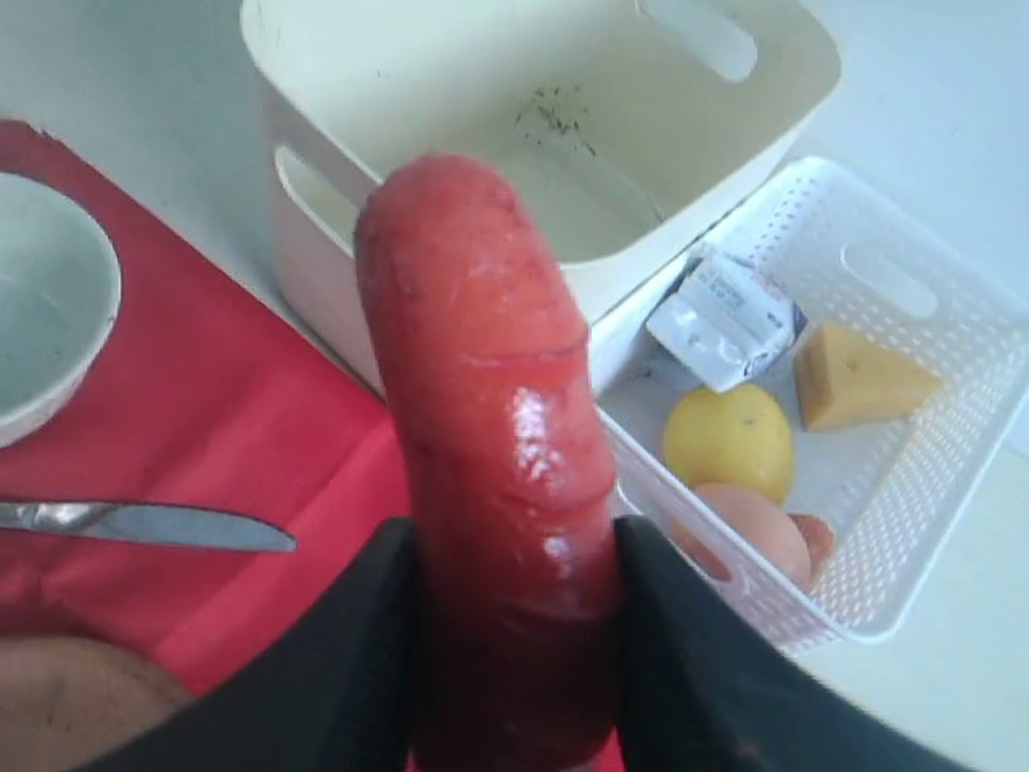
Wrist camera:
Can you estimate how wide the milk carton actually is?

5.3 cm

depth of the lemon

34.2 cm

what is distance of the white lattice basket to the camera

43.6 cm

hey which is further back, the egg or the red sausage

The egg

